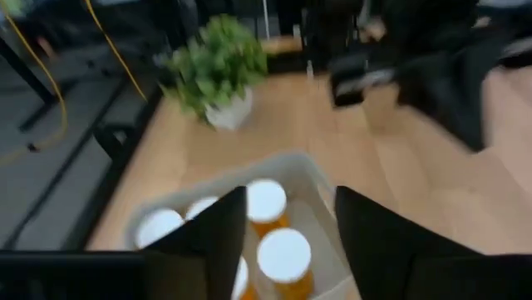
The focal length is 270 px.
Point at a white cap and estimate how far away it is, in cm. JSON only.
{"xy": [283, 252], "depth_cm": 19.7}
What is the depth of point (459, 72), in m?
0.200
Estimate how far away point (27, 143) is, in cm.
201.4
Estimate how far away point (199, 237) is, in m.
0.065
